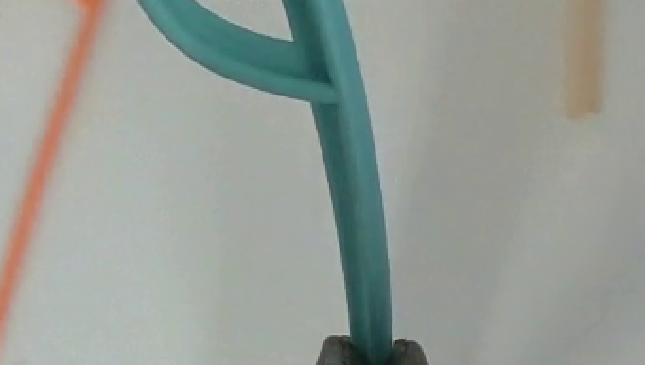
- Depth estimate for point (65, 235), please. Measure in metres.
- Approximately 0.483 m
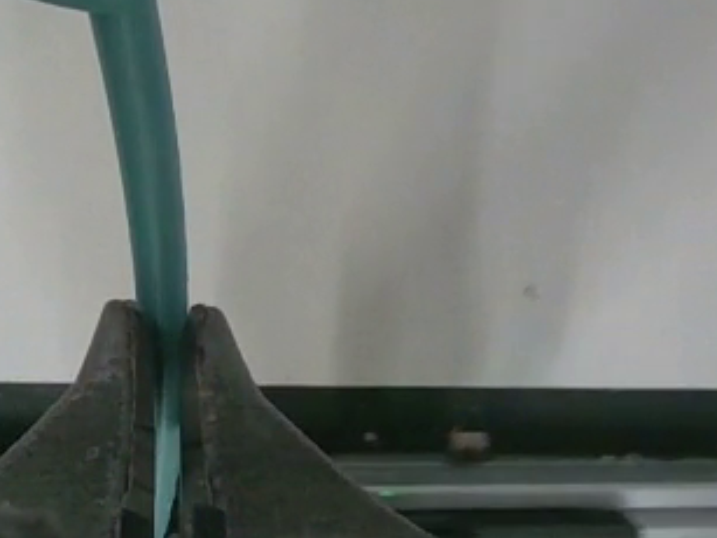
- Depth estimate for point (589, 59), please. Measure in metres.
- Approximately 0.382 m
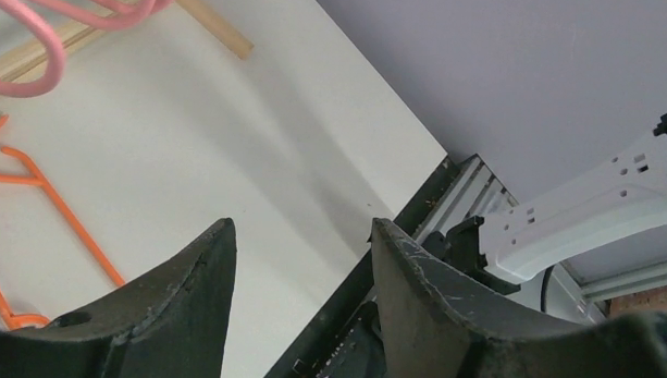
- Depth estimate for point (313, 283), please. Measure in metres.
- Approximately 0.543 m
